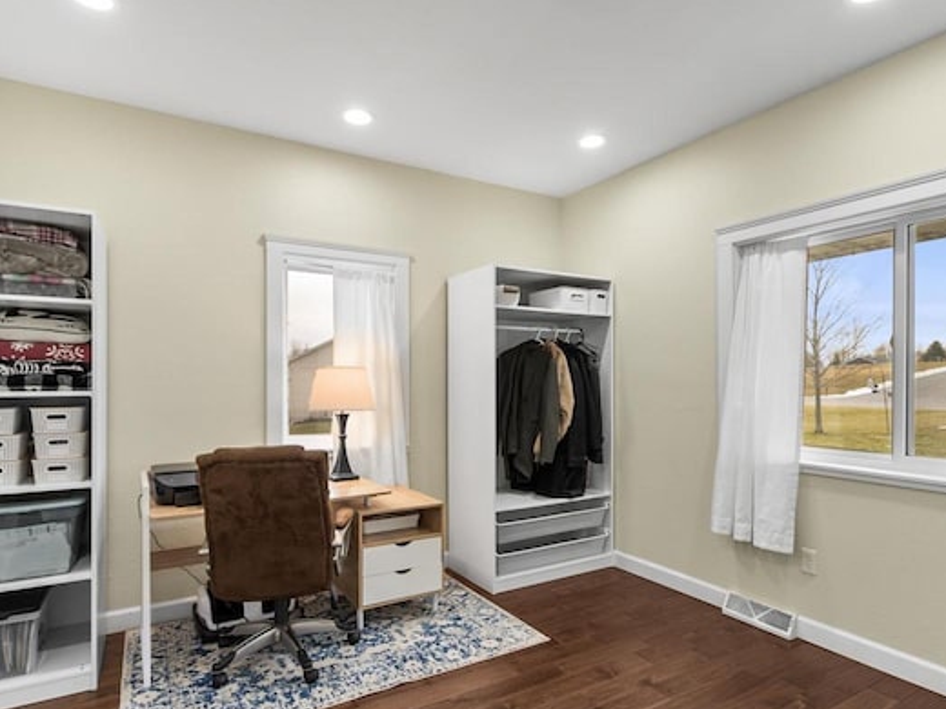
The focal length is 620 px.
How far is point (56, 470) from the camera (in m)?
2.654
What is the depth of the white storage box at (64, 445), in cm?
264.6
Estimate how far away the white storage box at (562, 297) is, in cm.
411.7
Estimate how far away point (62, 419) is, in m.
2.637
